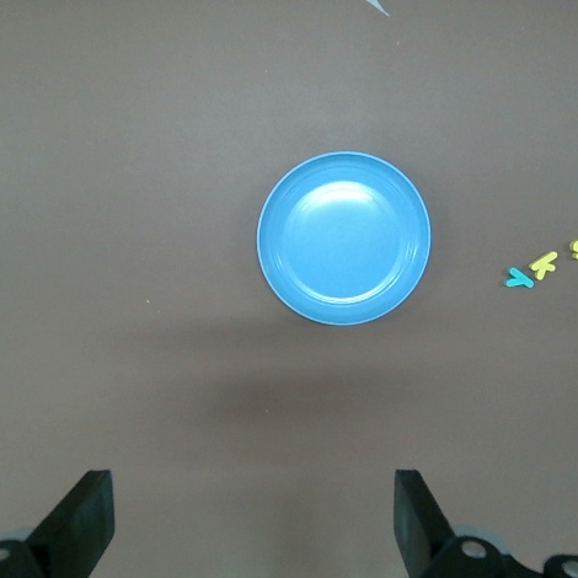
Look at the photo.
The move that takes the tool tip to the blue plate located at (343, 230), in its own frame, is 0.078 m to the right, 0.109 m up and 0.406 m forward.
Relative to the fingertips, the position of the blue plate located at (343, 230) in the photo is higher.
